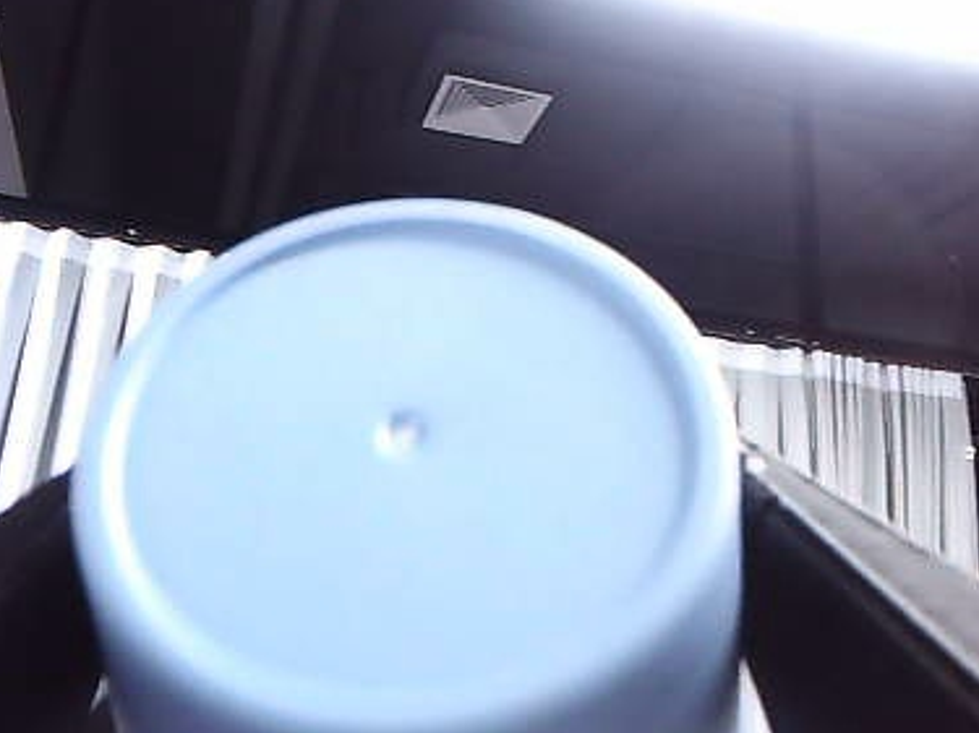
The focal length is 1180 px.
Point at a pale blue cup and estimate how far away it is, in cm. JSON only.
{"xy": [403, 473], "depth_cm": 10.1}
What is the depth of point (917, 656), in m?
0.09
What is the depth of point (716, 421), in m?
0.10
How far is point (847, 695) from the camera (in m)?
0.11
